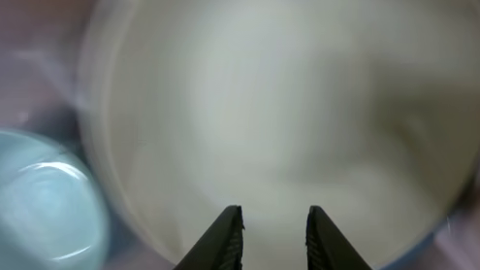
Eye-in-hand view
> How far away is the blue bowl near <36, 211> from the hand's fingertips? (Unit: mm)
The blue bowl near <36, 211> is 215mm away.
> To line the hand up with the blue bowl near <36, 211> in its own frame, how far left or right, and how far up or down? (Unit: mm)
It's 170mm left and 90mm down in the gripper's frame.
